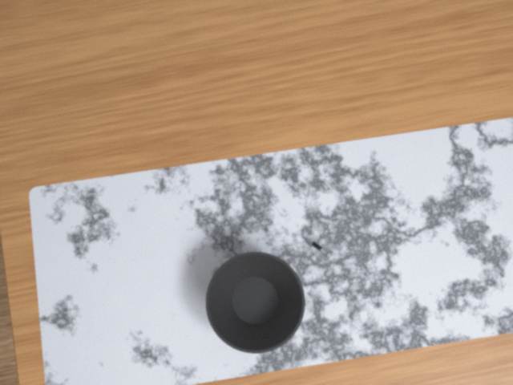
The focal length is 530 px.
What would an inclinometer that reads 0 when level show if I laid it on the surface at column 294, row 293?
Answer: 59 degrees.
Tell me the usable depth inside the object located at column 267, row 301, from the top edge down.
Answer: 3.7 centimetres.
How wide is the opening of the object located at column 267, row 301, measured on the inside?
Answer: 9.3 centimetres.
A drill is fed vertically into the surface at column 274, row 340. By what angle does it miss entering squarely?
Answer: 59 degrees.
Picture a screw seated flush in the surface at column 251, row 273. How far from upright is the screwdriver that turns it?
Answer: 58 degrees.
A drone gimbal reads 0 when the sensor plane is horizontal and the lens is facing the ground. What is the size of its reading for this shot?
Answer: 9 degrees.
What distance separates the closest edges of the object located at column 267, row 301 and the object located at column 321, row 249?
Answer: 4.7 centimetres.
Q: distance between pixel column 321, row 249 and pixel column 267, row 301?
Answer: 7.9 centimetres.
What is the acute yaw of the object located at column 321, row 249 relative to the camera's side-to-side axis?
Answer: 35 degrees.
